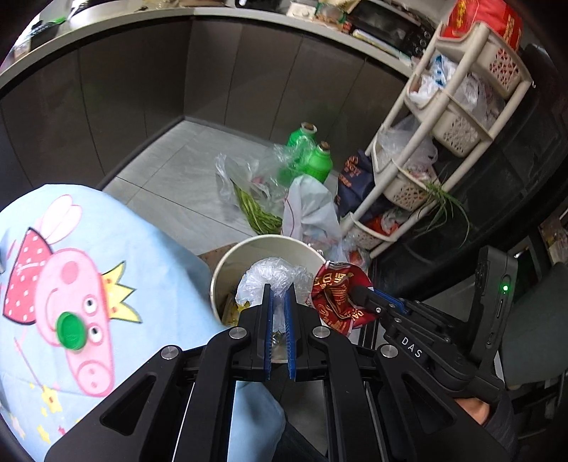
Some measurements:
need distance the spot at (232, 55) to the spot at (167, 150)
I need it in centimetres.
62.8
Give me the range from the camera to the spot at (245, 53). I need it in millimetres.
788
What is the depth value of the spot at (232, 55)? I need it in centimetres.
80.5
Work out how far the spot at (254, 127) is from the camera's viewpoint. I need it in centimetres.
114.7
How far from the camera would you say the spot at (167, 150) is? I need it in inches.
40.7
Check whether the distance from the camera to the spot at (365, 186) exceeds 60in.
no
